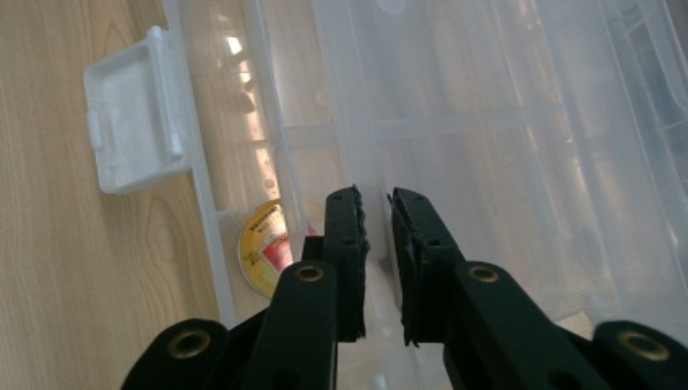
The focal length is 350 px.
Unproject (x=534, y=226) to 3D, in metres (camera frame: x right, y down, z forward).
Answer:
(0.096, 0.016, 0.176)

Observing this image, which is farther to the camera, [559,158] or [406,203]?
[559,158]

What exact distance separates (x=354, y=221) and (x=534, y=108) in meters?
0.15

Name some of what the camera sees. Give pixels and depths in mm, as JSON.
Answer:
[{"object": "white latch", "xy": [135, 132], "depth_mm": 176}, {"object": "table", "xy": [57, 244], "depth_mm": 210}]

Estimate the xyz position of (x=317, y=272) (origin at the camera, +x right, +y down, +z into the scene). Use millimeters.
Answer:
(-5, 16, 71)

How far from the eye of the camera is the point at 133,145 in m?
0.17

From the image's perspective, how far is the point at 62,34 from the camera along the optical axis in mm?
235

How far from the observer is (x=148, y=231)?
0.23m

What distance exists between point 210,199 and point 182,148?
2.5 cm

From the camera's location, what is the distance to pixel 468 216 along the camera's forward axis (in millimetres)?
166

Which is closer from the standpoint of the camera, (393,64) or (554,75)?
(393,64)

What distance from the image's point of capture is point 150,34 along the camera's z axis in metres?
0.16

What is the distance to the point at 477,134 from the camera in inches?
6.97

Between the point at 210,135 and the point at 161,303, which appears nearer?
the point at 161,303

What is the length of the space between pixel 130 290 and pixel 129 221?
0.141ft

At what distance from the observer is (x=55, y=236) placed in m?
0.21

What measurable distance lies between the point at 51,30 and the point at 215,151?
0.13 meters

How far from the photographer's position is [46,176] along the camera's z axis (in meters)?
0.21
